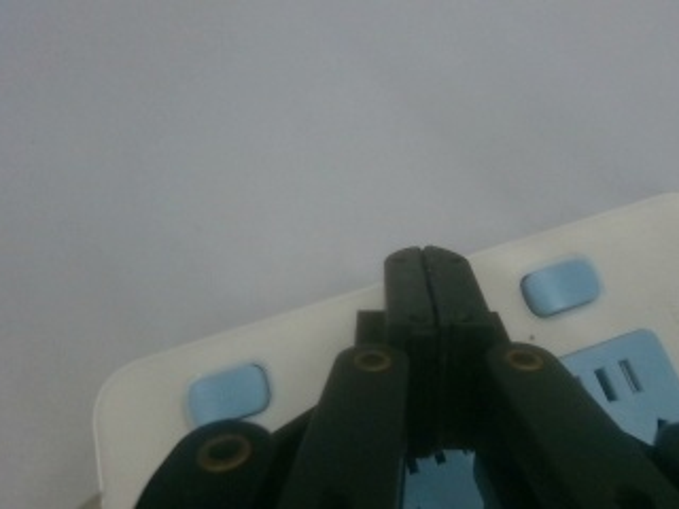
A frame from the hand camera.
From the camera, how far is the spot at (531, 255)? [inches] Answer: 4.5
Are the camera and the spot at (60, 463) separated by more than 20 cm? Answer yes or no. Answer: no
